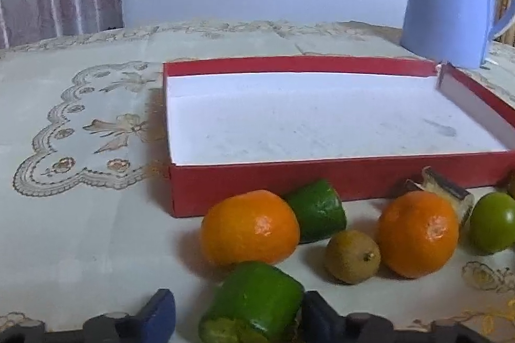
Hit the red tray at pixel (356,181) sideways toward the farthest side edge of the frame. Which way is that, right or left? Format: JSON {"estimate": "left"}
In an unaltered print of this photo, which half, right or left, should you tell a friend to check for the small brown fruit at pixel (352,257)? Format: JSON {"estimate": "right"}
